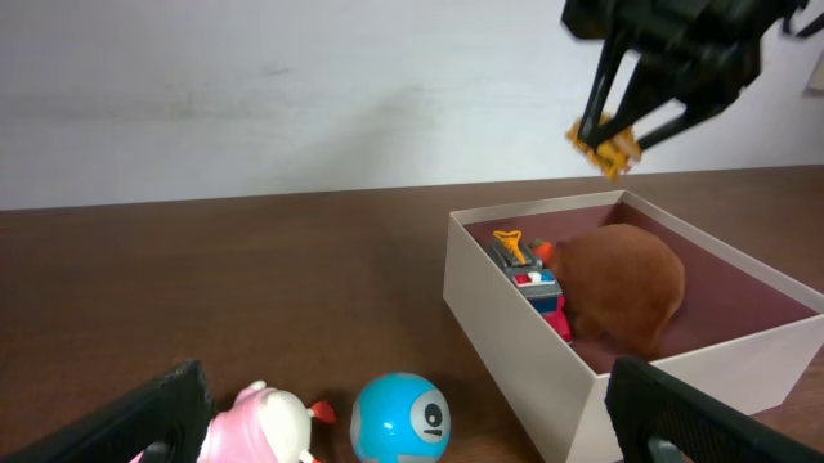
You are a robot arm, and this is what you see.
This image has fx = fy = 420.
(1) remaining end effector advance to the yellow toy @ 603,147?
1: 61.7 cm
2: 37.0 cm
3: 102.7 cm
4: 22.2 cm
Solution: 4
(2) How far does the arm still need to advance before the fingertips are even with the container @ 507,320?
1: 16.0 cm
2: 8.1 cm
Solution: 1
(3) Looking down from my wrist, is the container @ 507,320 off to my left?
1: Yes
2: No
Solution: 2
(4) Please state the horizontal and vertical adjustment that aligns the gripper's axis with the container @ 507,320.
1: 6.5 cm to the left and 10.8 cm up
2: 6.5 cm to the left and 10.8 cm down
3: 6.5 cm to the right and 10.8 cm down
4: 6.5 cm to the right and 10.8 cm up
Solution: 3
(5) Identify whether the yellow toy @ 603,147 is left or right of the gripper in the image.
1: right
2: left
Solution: 1
